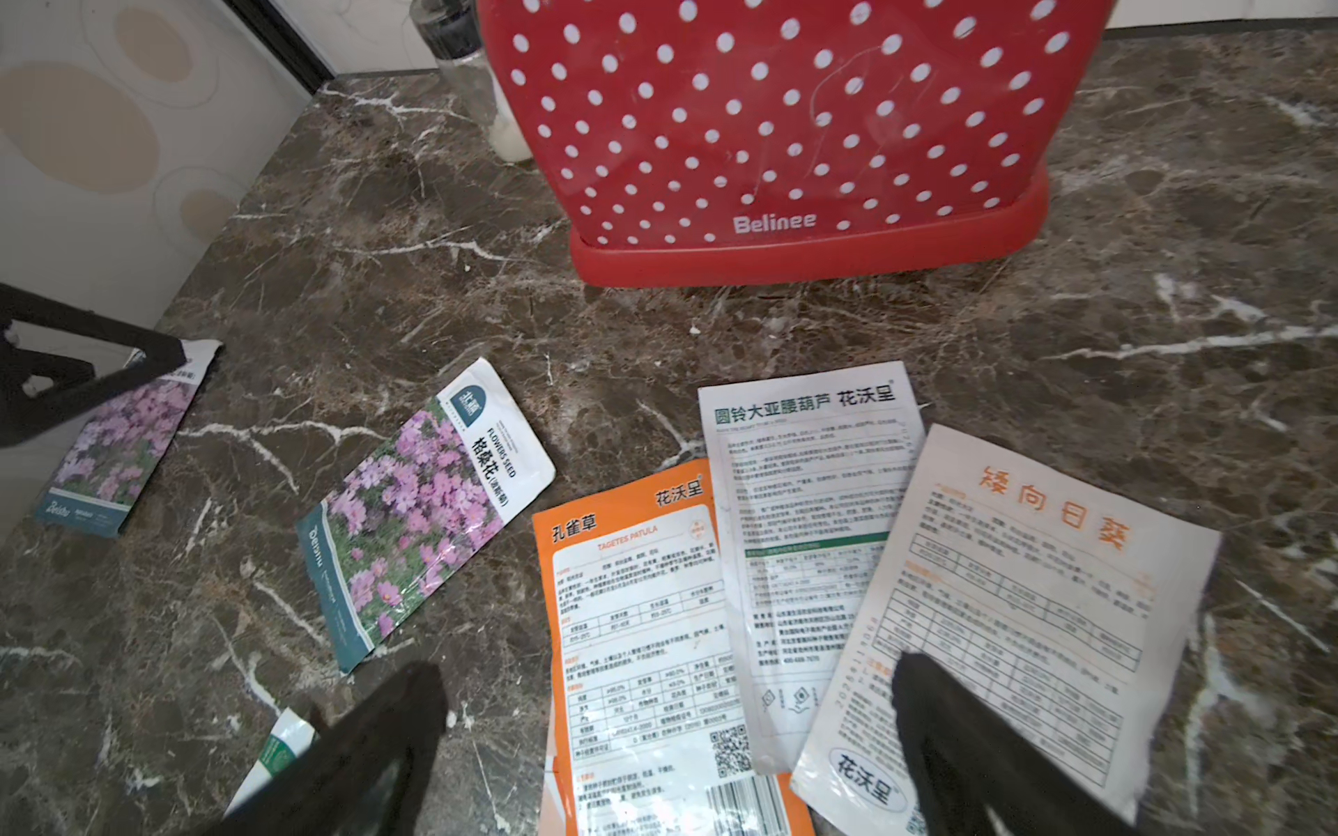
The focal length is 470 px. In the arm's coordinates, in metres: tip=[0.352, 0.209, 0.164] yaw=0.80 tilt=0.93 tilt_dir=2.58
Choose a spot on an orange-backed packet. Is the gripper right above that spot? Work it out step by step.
Orange-backed packet: at (652, 764)
Going straight down, the gripper lands at: (749, 665)
Offset right in the picture: about -0.046 m
Offset up in the picture: about -0.038 m
Picture right, in the arm's axes = (cos(yaw), sin(yaw)) = (cos(0.80), sin(0.80)) = (0.697, 0.717)
Picture up, in the arm's axes = (-sin(yaw), cos(yaw)) = (-0.717, 0.697)
Move = offset right * picture right + offset up * picture up = -0.046 * (0.697, 0.717) + (-0.038) * (-0.717, 0.697) = (-0.005, -0.059) m
Target = tip + move = (0.352, 0.209) + (-0.005, -0.059) = (0.347, 0.150) m
Distance to move = sqrt((-0.005)^2 + (-0.059)^2) = 0.059 m
Lined up (within 0.02 m)? 0.059 >= 0.02, so no
